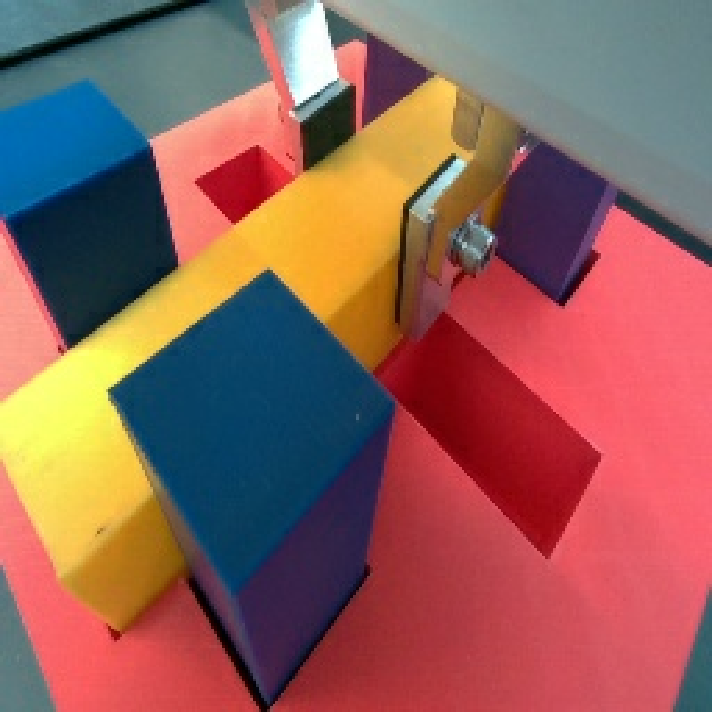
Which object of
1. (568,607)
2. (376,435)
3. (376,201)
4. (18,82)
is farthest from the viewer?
(18,82)

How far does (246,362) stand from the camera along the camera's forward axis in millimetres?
67

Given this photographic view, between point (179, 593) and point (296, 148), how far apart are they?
0.097 metres

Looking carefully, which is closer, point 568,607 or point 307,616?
point 307,616

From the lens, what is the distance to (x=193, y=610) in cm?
9.9

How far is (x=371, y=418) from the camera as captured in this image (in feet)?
0.206

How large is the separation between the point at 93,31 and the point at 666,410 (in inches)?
17.17

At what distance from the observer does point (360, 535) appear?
83mm

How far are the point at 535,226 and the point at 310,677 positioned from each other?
12.8cm

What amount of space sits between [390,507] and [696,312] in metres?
0.133

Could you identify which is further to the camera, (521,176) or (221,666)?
(521,176)

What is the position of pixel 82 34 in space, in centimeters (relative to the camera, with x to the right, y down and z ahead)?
(-21.6, -19.5, 34.8)

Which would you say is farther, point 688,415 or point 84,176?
point 688,415

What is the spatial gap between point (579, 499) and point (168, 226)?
0.401 feet

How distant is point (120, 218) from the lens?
0.315 ft

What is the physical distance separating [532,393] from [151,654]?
0.118 metres

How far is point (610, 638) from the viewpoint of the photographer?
0.334 feet

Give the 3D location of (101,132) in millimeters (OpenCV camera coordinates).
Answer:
(-54, -37, 94)

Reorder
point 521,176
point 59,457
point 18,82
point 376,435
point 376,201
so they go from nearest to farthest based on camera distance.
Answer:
1. point 376,435
2. point 59,457
3. point 376,201
4. point 521,176
5. point 18,82

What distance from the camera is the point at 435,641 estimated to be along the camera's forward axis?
9.9cm

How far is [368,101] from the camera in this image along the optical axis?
7.37 inches

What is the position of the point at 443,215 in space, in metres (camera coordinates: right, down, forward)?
(0.023, -0.026, 0.105)

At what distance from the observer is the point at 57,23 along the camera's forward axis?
336 millimetres
